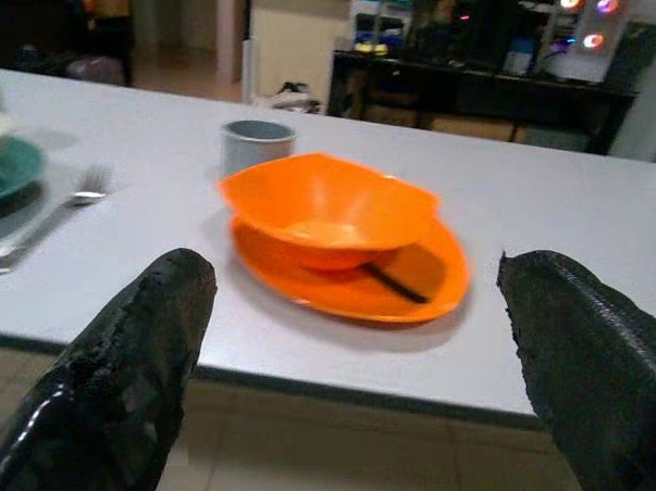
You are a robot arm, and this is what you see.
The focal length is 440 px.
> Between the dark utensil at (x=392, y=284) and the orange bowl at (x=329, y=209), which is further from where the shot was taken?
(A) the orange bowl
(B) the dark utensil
A
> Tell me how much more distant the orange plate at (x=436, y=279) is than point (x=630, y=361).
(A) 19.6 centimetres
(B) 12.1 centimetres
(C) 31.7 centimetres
C
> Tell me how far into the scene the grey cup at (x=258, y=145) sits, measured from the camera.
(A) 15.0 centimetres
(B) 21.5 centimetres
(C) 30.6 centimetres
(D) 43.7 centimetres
D
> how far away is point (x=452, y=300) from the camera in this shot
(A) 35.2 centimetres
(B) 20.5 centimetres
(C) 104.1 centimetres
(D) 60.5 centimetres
A
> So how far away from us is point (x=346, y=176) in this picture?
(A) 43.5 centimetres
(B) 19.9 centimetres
A
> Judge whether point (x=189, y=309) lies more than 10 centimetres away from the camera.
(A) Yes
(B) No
B
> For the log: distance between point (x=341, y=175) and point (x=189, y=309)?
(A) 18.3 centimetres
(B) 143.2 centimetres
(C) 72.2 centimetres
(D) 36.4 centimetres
D
